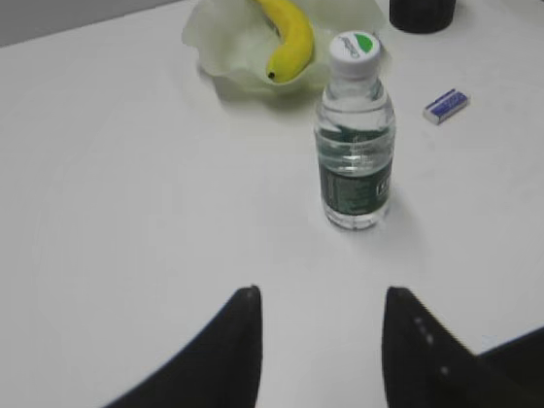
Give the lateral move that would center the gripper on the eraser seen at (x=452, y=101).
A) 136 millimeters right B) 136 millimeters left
A
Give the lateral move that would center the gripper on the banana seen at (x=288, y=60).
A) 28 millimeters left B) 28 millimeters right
A
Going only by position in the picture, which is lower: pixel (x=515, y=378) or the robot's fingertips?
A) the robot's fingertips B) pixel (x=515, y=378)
B
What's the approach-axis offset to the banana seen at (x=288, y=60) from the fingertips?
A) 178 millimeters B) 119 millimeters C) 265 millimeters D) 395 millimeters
D
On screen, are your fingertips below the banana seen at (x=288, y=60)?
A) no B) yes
B
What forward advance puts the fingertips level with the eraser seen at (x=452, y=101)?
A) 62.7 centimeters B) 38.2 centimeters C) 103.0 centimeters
B
